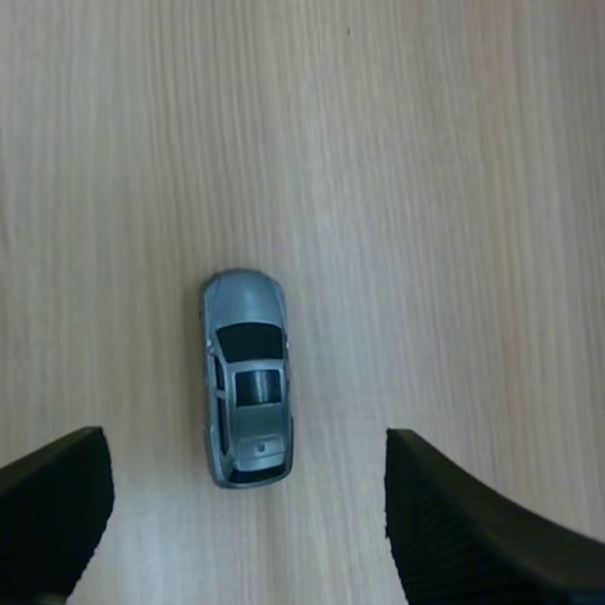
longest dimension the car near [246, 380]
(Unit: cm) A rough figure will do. 7
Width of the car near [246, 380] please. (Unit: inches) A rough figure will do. 1
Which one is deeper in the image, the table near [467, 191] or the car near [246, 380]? table
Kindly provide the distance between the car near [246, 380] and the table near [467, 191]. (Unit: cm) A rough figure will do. 12
